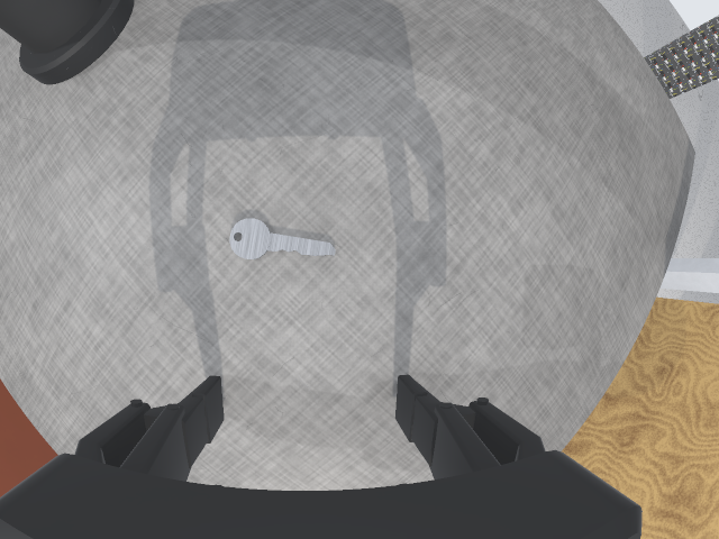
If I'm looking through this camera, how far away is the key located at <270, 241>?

Approx. 5.4 in.

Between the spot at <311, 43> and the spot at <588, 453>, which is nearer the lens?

The spot at <311, 43>.

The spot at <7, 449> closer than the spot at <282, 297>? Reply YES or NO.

NO.

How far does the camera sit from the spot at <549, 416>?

Approx. 6.7 in.

